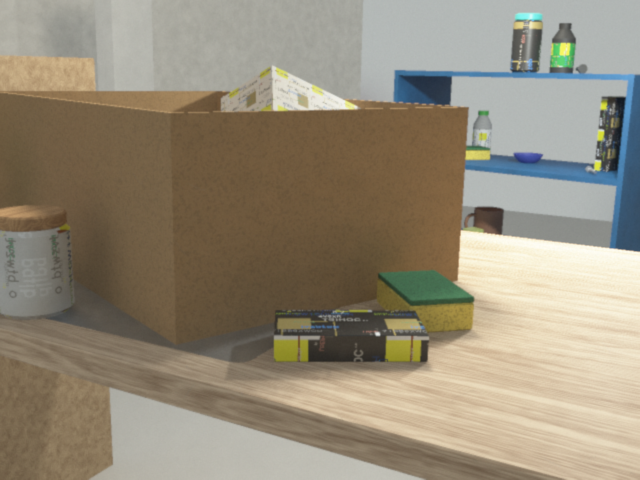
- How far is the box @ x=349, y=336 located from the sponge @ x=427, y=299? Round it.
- 12 centimeters.
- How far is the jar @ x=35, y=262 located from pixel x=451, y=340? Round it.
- 43 centimeters.
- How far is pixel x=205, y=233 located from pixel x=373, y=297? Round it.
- 24 centimeters.
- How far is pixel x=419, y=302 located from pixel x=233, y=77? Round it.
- 452 centimeters.
